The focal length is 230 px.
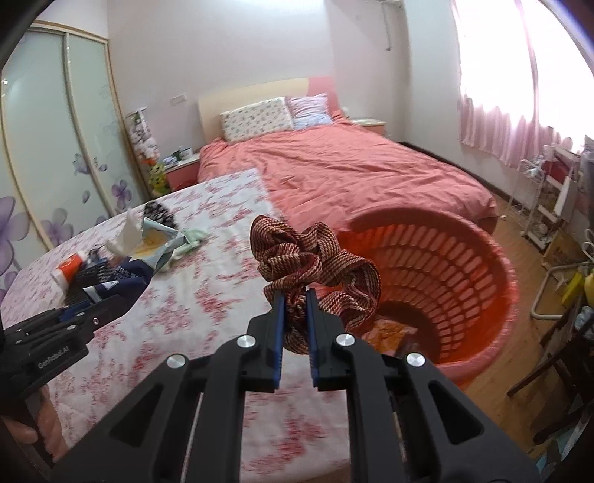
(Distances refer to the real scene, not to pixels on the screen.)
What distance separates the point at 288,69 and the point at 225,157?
134.0 centimetres

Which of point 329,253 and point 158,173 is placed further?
point 158,173

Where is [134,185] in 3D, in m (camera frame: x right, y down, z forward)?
(-1.764, -0.629, 1.995)

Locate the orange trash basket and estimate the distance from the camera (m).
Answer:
[463,260], 0.302 m

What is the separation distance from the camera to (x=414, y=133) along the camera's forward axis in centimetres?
258.4

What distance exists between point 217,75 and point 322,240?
8.459 feet

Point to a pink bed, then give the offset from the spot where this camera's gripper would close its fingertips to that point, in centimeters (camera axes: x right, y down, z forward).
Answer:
[353,174], offset (28.7, -38.0, 95.7)

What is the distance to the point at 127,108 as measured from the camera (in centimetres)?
166.0

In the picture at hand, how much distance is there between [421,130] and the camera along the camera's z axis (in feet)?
7.981

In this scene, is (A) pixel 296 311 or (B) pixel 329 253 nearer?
(A) pixel 296 311

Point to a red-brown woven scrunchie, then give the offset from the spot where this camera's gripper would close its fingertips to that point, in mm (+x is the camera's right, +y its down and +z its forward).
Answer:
[316, 268], offset (10, -23, -8)

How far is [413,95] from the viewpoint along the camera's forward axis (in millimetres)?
2285

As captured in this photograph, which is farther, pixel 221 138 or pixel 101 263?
pixel 221 138

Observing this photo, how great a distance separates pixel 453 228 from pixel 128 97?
2.905 meters

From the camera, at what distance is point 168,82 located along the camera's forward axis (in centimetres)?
168.7

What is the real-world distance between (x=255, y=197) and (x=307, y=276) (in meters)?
0.327

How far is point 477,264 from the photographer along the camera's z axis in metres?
0.272

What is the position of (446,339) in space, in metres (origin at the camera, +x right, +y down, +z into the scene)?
(0.284, 0.182, 0.335)

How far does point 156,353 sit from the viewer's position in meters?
0.185

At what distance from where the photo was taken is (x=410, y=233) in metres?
0.361
